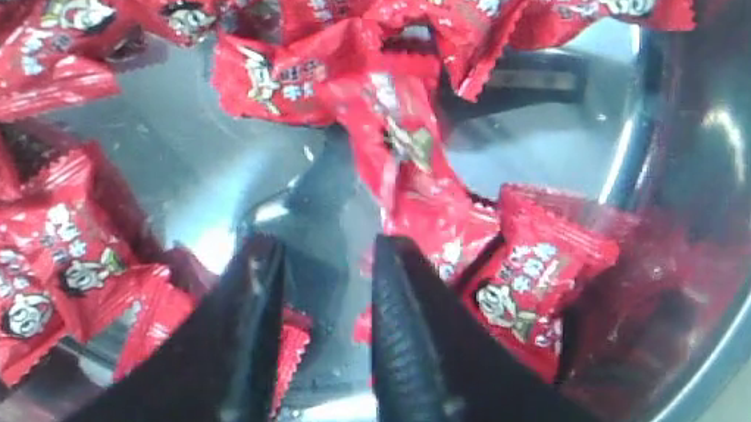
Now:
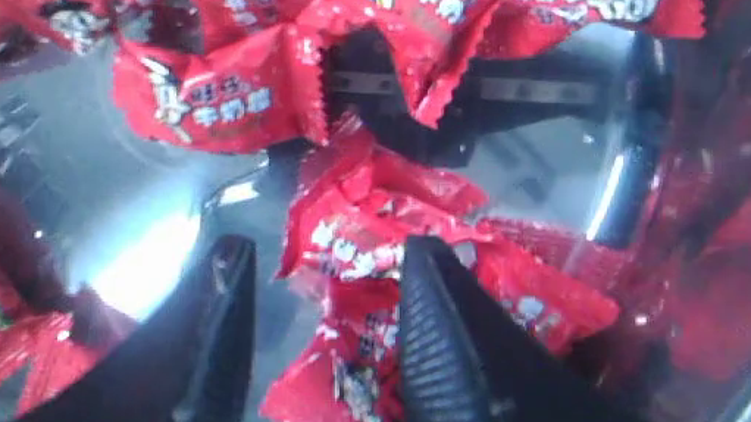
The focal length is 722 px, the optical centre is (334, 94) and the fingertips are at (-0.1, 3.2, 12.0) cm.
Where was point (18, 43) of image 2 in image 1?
[131, 42]
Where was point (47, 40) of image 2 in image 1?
[159, 37]
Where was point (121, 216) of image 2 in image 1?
[213, 185]
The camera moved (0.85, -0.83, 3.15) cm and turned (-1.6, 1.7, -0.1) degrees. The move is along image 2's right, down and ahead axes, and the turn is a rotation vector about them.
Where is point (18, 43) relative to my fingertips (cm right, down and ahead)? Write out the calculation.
Match in image 1: (131, 42)
Lens distortion: small
Without the rotation = (131, 42) rotated by (1.6, -1.7, 0.1) degrees = (107, 21)
Disparity in x = 107 - 18 = 89 px
Pixels from centre = 107 - 334 = -227 px
Depth = (focal length × move right - pixels from centre × move ahead) / disparity = (722 × 0.85 - (-227) × 3.15) / 89 = (613.7 - (-715.05)) / 89 = 1328.75 / 89 = 14.9 cm
Right of the camera = (x - centre x) × depth / focal length = (18 - 334) × 14.9 / 722 = -6.5 cm
Down from the camera = (y - centre y) × depth / focal length = (43 - 94) × 14.9 / 722 = -1.1 cm
From the fingertips = (right, down, depth) - fingertips = (-6.5, -1.1, 14.9) - (-0.1, 3.2, 12.0) = (-6.4, -4.3, 2.9) cm
Is that point where the fingertips would close? no
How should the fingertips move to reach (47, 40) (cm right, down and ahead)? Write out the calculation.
Match in image 1: (159, 37)
Lens distortion: small
Without the rotation = (159, 37) rotated by (1.6, -1.7, 0.1) degrees = (136, 16)
Disparity in x = 136 - 47 = 89 px
Pixels from centre = 136 - 334 = -198 px
Depth = (focal length × move right - pixels from centre × move ahead) / disparity = (722 × 0.85 - (-198) × 3.15) / 89 = (613.7 - (-623.7)) / 89 = 1237.4 / 89 = 13.9 cm
Right of the camera = (x - centre x) × depth / focal length = (47 - 334) × 13.9 / 722 = -5.5 cm
Down from the camera = (y - centre y) × depth / focal length = (40 - 94) × 13.9 / 722 = -1.0 cm
From the fingertips = (right, down, depth) - fingertips = (-5.5, -1.0, 13.9) - (-0.1, 3.2, 12.0) = (-5.4, -4.2, 1.9) cm
Is that point where the fingertips would close? no
